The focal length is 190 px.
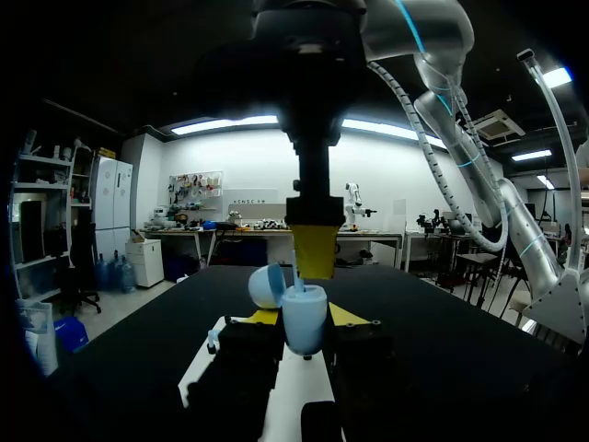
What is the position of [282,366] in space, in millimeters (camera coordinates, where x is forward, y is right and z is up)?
(182, -30, -154)

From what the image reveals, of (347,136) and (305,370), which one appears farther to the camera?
(347,136)

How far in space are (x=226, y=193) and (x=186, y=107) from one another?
6.059ft

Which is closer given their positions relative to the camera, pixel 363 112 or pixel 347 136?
pixel 363 112

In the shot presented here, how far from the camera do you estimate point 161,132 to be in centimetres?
258.0

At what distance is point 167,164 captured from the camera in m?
2.89

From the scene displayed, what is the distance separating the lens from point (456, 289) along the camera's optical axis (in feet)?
7.55

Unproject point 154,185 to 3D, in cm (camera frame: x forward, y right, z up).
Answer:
(275.7, -293.1, 88.3)

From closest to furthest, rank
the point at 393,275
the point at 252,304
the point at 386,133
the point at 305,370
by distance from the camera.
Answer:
the point at 305,370, the point at 252,304, the point at 393,275, the point at 386,133

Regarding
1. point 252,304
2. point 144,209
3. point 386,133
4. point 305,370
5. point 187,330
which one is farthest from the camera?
point 386,133

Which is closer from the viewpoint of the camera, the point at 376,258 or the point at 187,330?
the point at 187,330

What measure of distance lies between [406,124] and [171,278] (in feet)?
15.17

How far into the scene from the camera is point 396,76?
2.12 m

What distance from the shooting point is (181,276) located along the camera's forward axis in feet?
7.55

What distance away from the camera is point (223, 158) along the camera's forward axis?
296.5cm

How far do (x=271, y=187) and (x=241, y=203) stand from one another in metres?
0.55

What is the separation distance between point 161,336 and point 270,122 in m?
3.07

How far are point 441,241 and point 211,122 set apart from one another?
14.951ft

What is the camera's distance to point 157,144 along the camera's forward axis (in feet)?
8.81

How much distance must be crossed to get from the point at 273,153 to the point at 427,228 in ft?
9.06

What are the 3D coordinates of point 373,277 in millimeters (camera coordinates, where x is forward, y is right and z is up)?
(555, 197, -138)

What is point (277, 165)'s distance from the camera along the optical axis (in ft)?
9.95

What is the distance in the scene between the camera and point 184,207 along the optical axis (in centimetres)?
290.3
